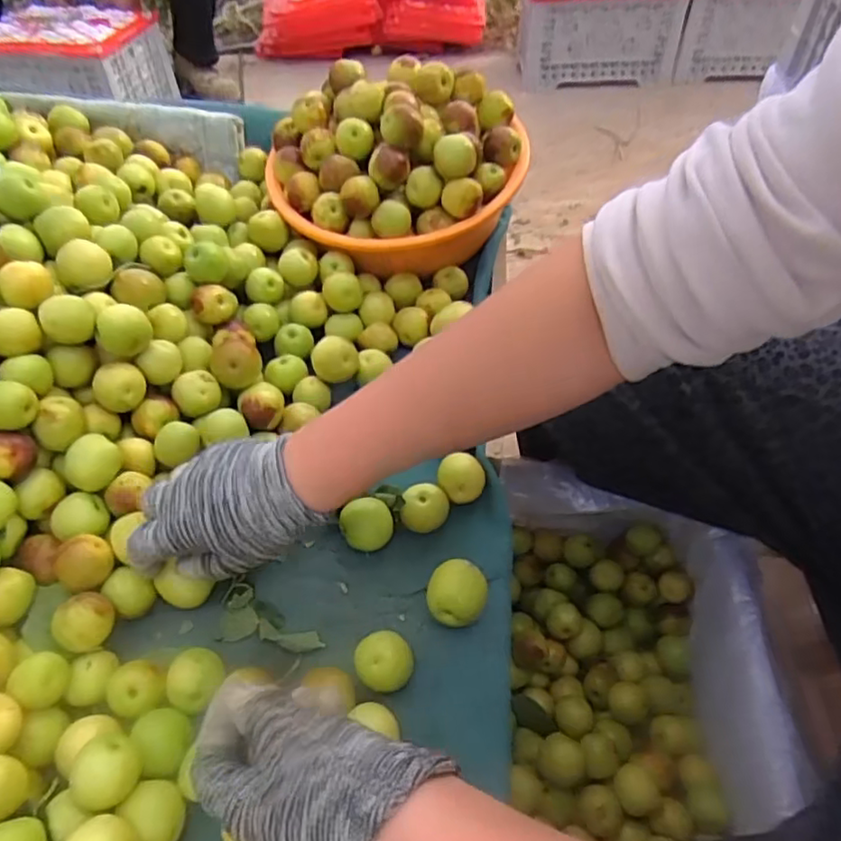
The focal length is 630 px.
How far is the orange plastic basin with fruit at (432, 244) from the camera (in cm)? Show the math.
Edge pixels: (270, 203), (531, 163)
Actual size ≈ 26.7 cm
Size in the image = √((531 − 270)² + (203 − 163)²) = 264 px
Distance = focal length × actual size / size in the image = 630 × 26.7 / 264 = 63.7 cm
